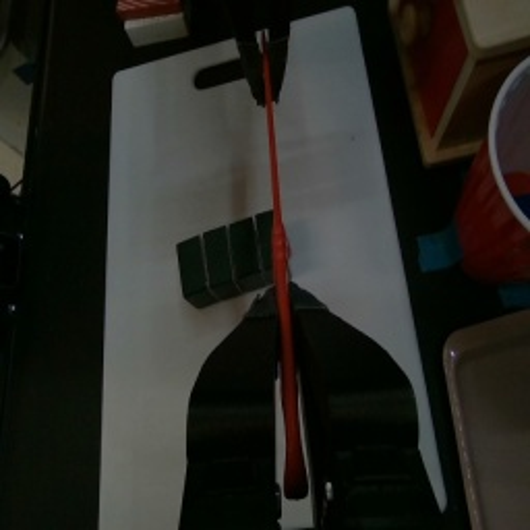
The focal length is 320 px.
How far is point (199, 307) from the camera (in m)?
0.292
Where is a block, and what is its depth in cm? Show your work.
Pixel: (193, 280)
Edge pixels: (180, 276), (206, 270)
Apparent size = sqrt((206 - 180)**2 + (276 - 270)**2) = 27 px
True size ~ 2.3 cm
Distance = focal length * true size / apparent size = 320 * 2.3 / 27 = 27.3 cm
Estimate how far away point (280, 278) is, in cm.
12.0
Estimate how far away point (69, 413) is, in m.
0.298
